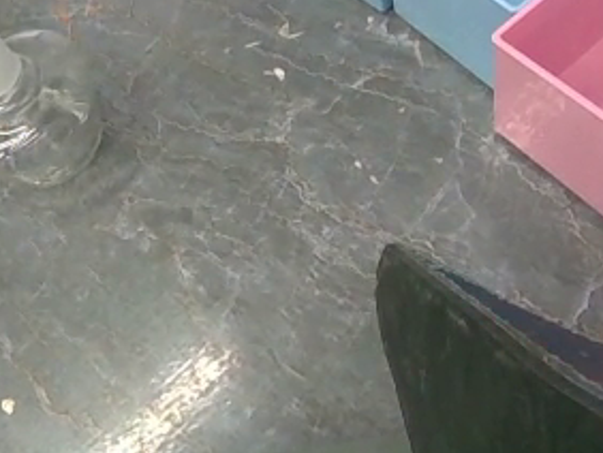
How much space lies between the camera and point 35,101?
1.153 feet

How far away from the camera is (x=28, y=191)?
16.26 inches

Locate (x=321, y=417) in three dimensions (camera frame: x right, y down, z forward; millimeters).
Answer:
(7, 76, 347)

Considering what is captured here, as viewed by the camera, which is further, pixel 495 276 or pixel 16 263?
pixel 16 263

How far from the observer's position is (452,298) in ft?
0.403

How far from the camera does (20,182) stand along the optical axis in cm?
41.6

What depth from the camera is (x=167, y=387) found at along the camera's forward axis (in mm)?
362

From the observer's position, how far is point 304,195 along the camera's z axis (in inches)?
15.12

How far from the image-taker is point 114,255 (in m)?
0.390

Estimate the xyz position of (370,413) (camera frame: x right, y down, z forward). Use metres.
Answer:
(0.026, 0.073, 0.345)

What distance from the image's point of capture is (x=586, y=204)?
36.2 centimetres

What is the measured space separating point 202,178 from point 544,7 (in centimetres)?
16.6

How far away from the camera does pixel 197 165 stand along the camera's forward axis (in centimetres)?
40.0

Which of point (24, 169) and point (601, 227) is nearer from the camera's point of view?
point (601, 227)

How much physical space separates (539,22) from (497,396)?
24.6 centimetres

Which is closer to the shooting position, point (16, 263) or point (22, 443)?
point (22, 443)

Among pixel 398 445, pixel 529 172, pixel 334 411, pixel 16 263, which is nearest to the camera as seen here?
pixel 398 445

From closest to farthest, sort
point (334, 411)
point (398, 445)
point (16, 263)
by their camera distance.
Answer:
point (398, 445)
point (334, 411)
point (16, 263)

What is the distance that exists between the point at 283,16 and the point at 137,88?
8.3cm

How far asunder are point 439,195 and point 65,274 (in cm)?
17.5

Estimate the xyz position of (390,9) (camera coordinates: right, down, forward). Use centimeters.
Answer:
(4.2, -10.6, 41.2)

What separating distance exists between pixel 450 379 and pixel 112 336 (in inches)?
10.87

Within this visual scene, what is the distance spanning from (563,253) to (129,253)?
186 millimetres
